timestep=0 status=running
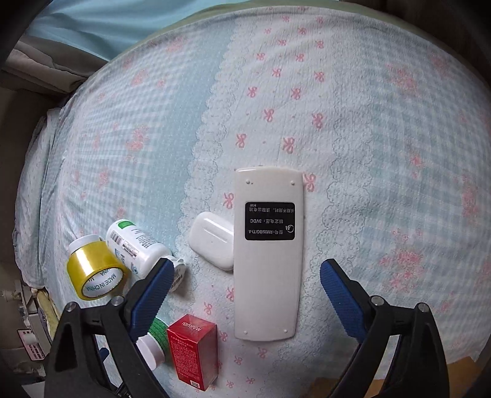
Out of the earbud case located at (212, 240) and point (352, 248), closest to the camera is point (352, 248).
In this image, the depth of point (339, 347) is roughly 13.4 cm.
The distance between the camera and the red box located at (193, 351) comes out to 14.7 cm.
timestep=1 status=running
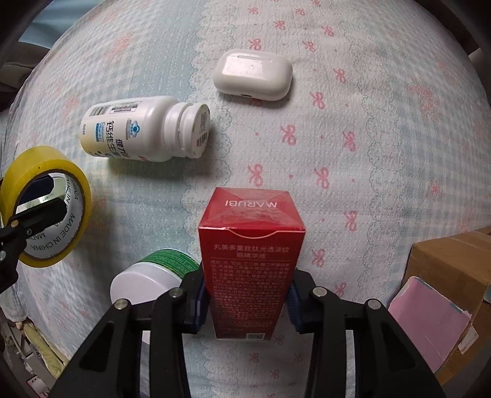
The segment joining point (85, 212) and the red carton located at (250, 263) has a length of 14.7 cm.
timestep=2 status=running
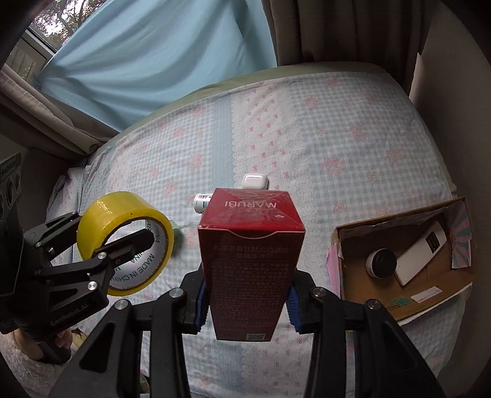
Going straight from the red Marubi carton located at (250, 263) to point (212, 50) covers 91.6 cm.
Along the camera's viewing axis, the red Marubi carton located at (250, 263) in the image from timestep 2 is 7.5 cm out.
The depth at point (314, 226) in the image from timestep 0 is 15.2 cm.
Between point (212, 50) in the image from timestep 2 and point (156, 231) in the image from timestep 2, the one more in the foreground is point (156, 231) in the image from timestep 2.
